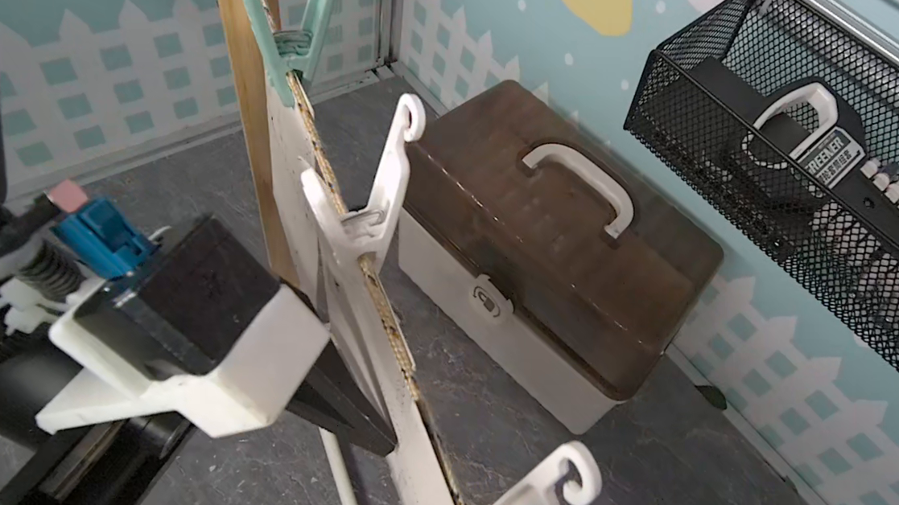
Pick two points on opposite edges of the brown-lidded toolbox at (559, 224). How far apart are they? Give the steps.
Actual size ~ 24.4 cm
Edge pixels: (467, 331), (612, 165)
Apparent size = sqrt((612 - 467)**2 + (331 - 165)**2) = 220 px
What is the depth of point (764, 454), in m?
0.725
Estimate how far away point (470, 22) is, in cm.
79.8
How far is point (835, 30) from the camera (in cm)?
43.7
